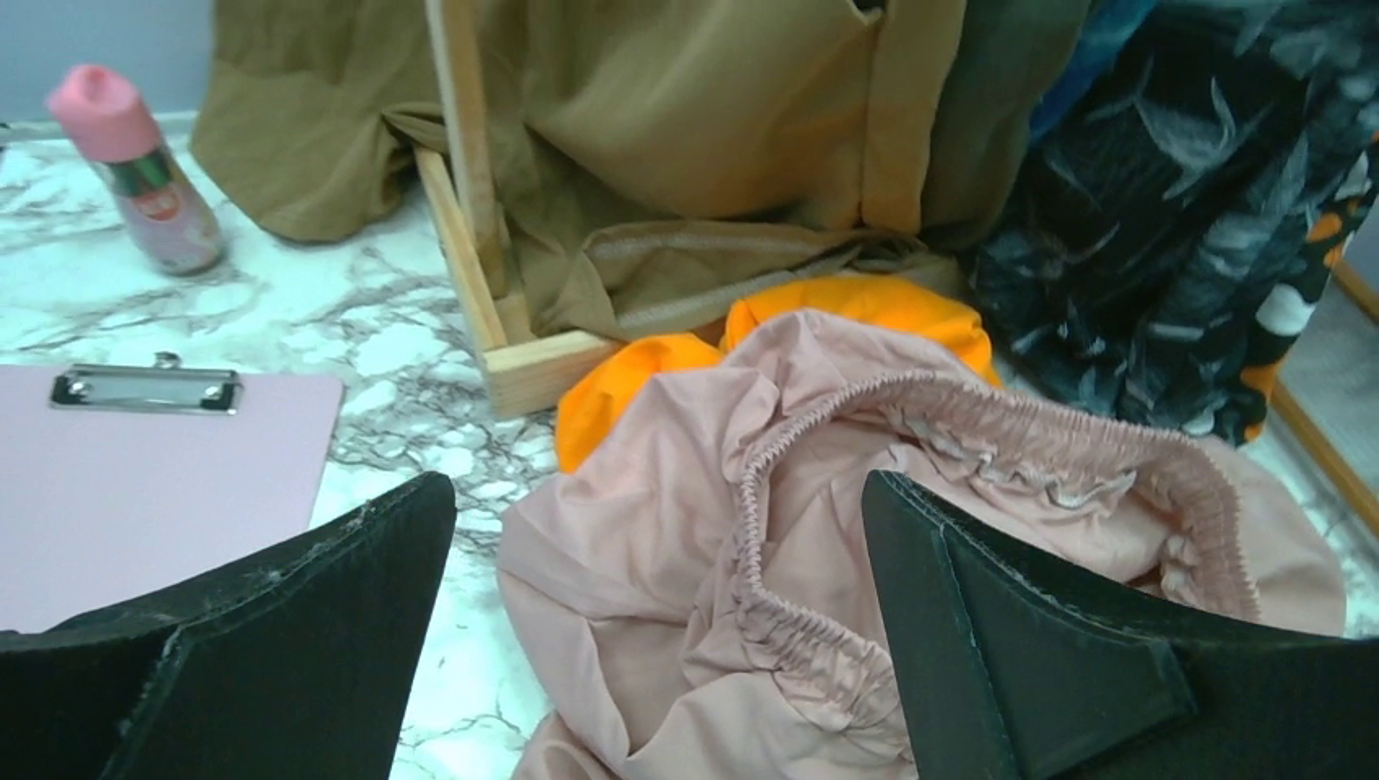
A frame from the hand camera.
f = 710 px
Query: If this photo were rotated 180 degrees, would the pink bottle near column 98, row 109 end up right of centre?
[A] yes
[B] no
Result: A
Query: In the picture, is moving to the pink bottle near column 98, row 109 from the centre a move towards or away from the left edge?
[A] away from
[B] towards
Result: B
